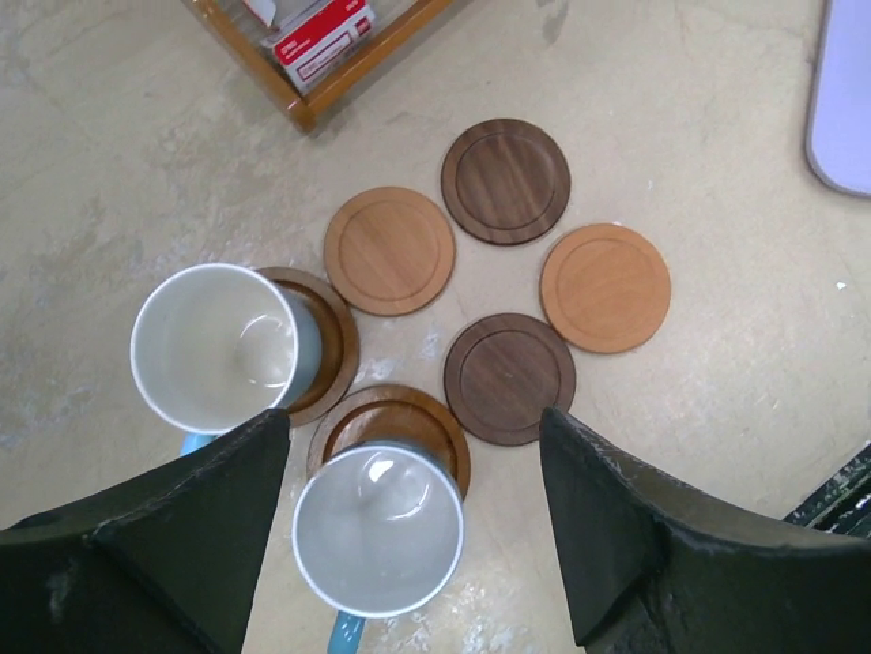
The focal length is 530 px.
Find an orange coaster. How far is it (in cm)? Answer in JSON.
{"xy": [388, 245], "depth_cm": 36.5}
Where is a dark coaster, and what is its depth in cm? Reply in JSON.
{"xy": [506, 177], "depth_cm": 36.9}
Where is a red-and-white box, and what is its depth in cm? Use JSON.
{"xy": [321, 37], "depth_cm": 33.7}
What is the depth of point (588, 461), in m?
0.103
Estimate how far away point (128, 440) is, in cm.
36.2
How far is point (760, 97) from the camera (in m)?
0.379
